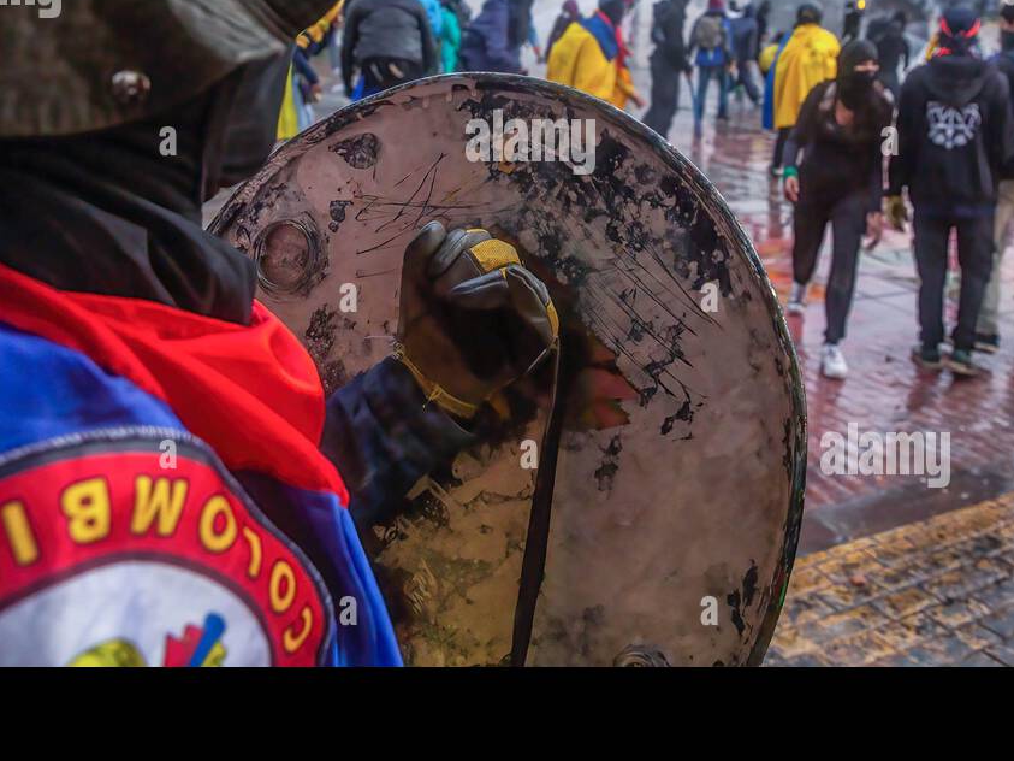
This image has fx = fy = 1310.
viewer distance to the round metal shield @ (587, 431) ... 1112 mm
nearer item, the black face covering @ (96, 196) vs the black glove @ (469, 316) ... The black face covering
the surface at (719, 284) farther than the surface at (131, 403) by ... 348 mm
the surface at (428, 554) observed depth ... 1155 mm
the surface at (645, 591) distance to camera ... 1103 mm
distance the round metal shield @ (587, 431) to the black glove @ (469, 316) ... 169 mm
